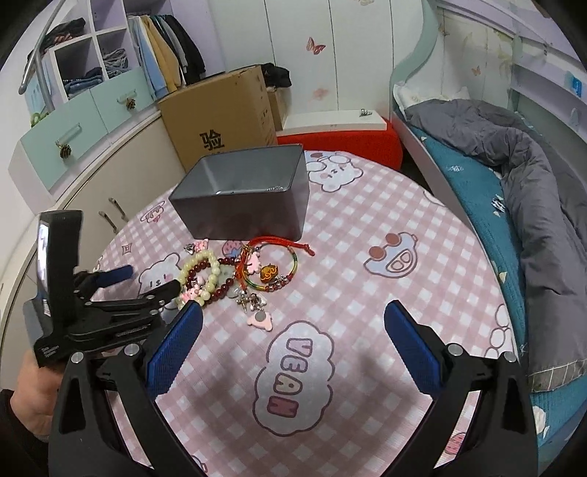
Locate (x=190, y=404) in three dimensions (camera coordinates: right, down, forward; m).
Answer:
(-0.087, 0.141, 0.140)

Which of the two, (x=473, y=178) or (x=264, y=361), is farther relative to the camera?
(x=473, y=178)

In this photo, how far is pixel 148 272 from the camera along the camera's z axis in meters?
0.248

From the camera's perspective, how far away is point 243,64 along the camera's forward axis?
45.07 inches

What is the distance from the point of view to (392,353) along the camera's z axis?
0.150m

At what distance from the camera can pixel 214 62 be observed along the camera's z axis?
3.487ft

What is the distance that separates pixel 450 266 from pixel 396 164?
4.316ft

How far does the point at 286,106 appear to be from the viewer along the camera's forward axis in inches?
54.77

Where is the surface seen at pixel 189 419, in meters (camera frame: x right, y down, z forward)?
(-0.088, 0.152, 0.130)

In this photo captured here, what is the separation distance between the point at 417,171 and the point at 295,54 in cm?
115.3

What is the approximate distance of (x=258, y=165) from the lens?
281 mm

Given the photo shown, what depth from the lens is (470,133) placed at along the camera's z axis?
73.4 cm

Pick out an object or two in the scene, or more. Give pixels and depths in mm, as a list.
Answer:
- grey rectangular metal tin [246,198]: 205 mm

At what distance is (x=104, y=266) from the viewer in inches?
10.55

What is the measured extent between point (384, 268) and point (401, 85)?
60.30 inches

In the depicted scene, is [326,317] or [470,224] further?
[470,224]

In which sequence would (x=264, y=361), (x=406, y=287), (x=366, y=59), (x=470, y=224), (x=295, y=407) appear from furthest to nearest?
(x=366, y=59) > (x=470, y=224) > (x=406, y=287) > (x=264, y=361) > (x=295, y=407)

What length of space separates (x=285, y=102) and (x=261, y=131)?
67.5 centimetres
